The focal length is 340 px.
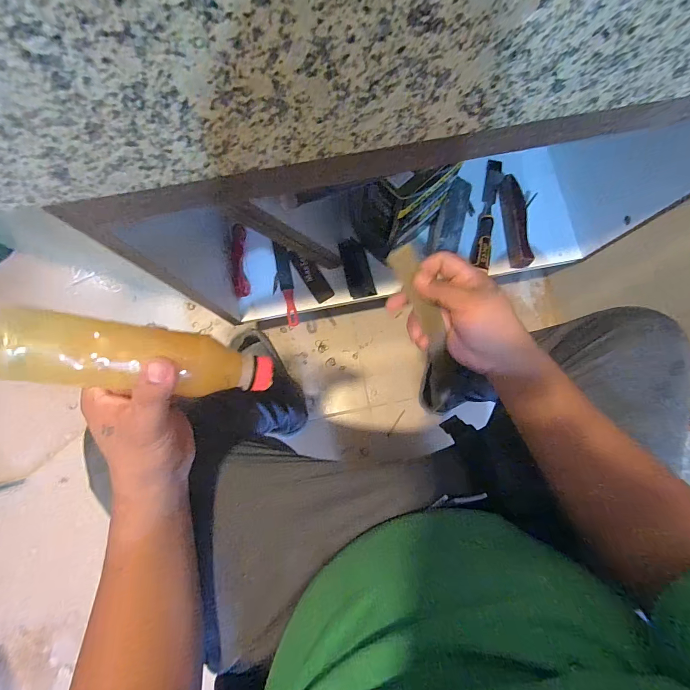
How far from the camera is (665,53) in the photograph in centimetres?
20.4

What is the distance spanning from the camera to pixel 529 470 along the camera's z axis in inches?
13.98

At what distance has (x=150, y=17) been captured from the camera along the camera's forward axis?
0.470 ft

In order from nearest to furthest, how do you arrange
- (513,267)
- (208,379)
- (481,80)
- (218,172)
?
1. (481,80)
2. (218,172)
3. (208,379)
4. (513,267)

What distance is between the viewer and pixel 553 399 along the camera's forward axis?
0.996 ft

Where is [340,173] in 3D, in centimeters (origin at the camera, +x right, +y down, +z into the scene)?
(-0.4, -23.3, 46.9)

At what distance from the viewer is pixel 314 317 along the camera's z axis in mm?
902

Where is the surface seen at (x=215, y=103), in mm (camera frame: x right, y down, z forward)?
(-69, -129, 187)

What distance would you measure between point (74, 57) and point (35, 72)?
0.066ft

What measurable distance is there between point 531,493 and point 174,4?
438 millimetres

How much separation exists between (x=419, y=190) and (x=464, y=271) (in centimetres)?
24.9

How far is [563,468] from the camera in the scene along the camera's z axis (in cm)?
30.8

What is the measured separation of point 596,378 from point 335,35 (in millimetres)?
414

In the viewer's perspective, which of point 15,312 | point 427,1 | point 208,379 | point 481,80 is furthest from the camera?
point 15,312

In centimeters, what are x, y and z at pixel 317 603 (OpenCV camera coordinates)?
(-2.3, 22.8, 30.3)

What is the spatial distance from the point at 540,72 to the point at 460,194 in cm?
55.3

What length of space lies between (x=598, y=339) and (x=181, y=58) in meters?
0.468

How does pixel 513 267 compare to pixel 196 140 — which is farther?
pixel 513 267

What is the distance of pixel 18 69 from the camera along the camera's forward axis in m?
0.155

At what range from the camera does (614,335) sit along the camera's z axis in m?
0.387

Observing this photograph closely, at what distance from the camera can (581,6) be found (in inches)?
6.57

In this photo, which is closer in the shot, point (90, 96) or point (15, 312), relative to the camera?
point (90, 96)
